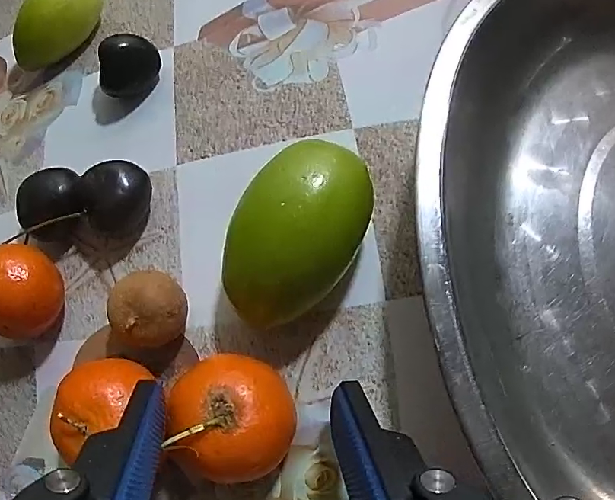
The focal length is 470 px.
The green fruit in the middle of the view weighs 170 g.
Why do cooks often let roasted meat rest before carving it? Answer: Resting helps the meat hold on to its juices, so less runs out when it is cut.
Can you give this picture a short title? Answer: Colourful fruit beside a metal basin
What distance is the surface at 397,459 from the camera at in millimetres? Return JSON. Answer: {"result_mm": 83}
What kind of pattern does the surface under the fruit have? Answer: It has a checked pattern of pale and speckled brownish squares, with flowers printed on some parts.
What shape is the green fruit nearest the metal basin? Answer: Oval, like an egg
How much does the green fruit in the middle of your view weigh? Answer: 170 g
